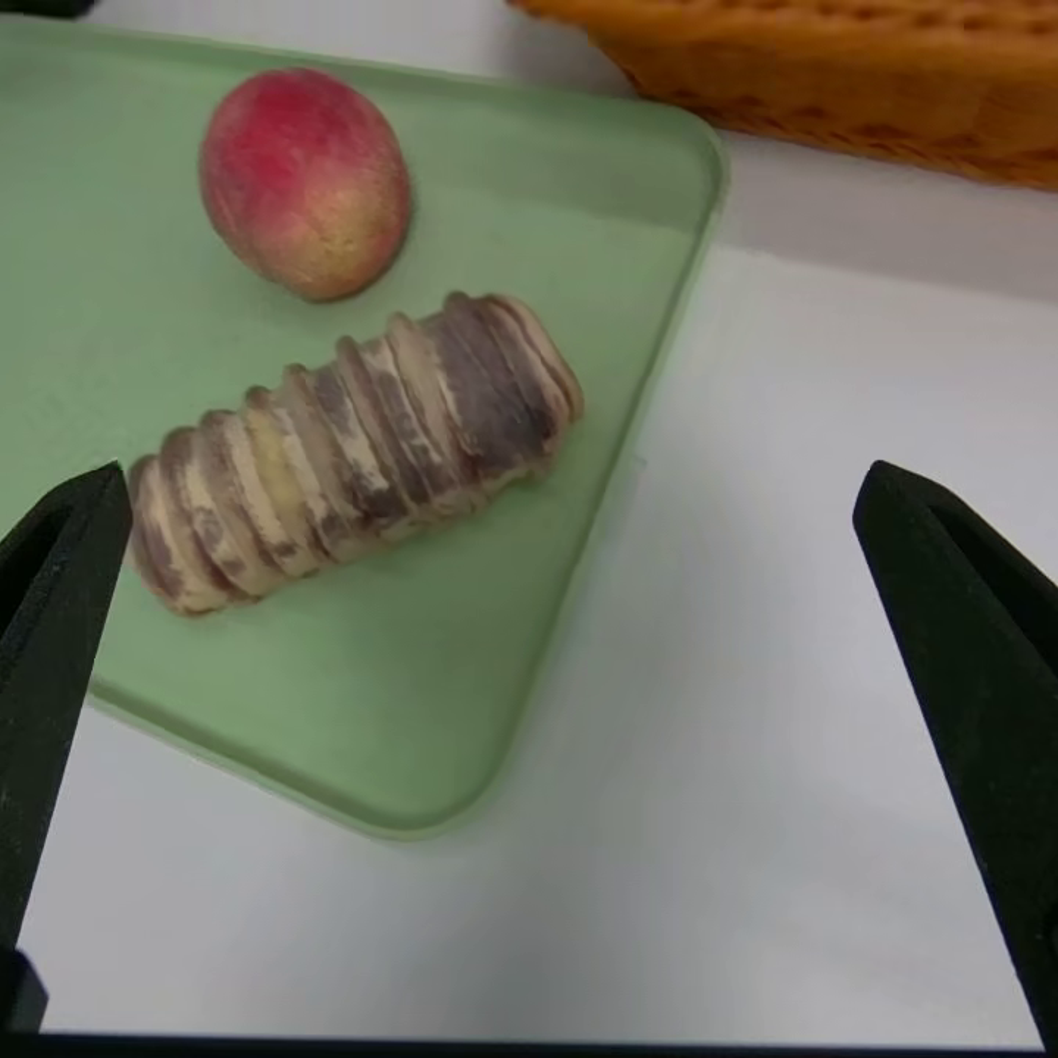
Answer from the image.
Question: After spinning the image half a turn, is the peach on the right-hand side?
Answer: yes

Question: Which half of the photo, left or right, would you crop off to get rid of the peach?
Answer: left

